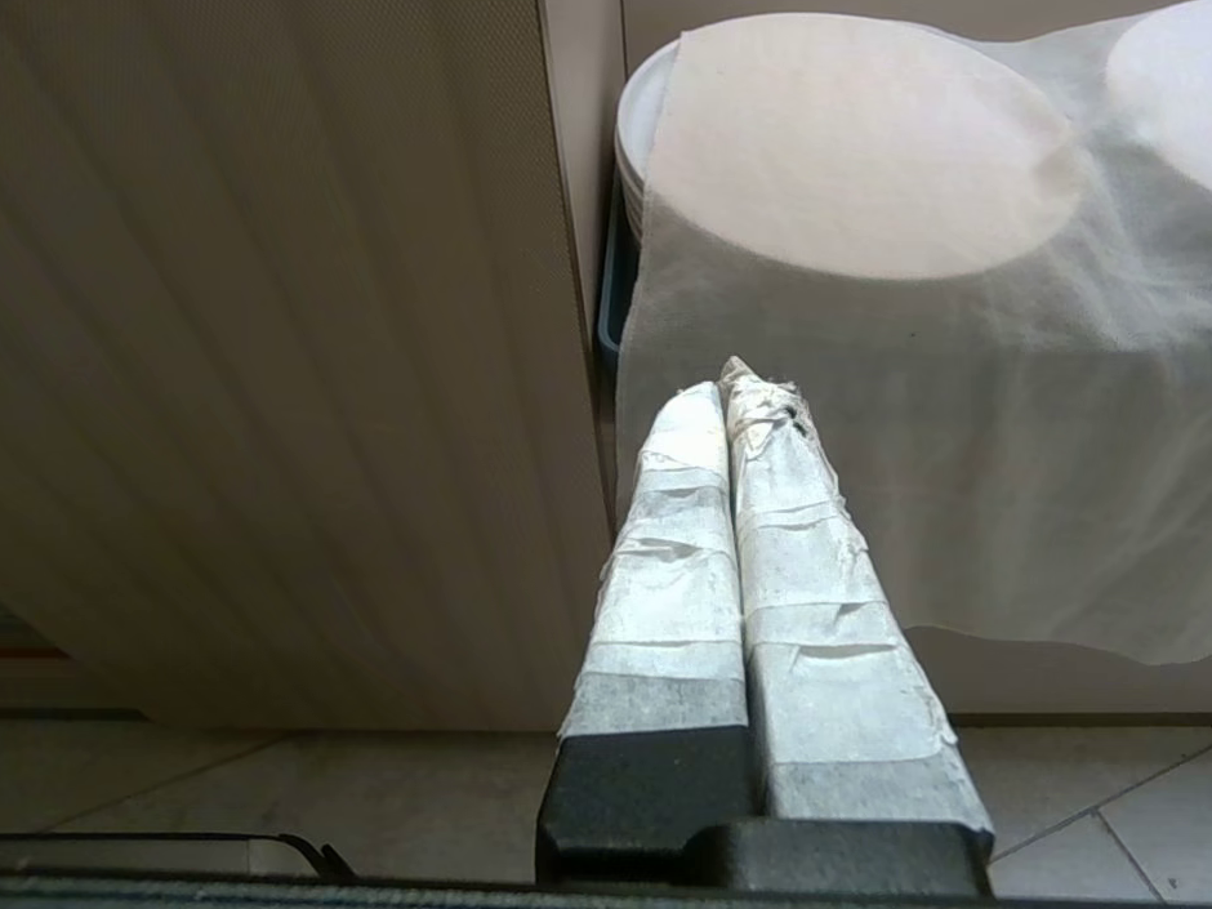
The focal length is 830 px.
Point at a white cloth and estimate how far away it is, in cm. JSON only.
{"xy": [988, 405], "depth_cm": 39.6}
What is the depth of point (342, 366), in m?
0.374
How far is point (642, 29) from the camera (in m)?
0.560
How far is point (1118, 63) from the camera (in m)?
0.464
